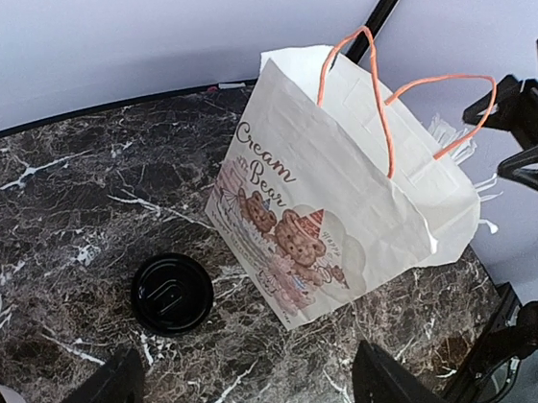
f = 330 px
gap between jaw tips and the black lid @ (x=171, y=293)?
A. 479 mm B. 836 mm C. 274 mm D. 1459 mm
C.
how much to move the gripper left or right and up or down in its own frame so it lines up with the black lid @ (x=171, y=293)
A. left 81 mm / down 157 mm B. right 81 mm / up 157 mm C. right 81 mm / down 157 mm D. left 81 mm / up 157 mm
A.
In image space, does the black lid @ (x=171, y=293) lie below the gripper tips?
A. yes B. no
B.
